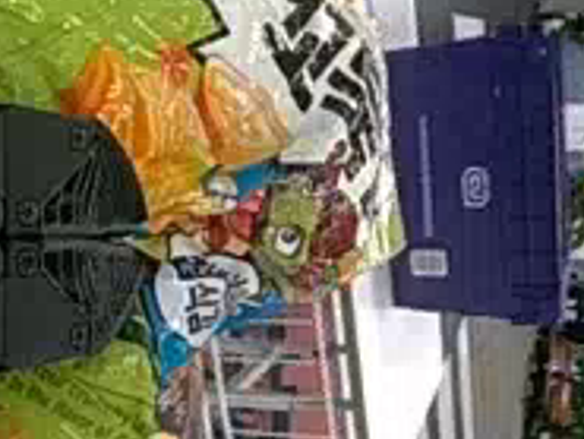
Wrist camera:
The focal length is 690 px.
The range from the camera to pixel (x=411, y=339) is 141.1 cm.
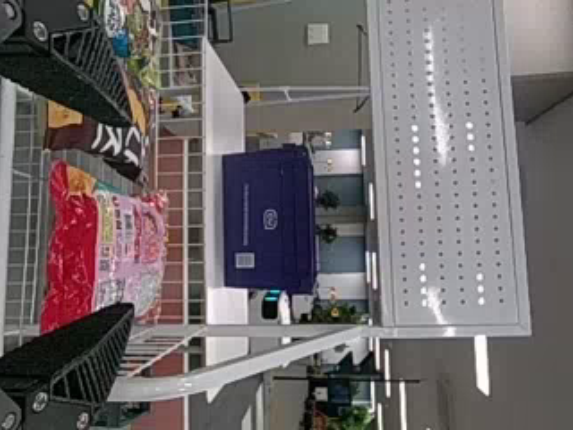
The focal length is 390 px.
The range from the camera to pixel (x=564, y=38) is 212.1 cm.
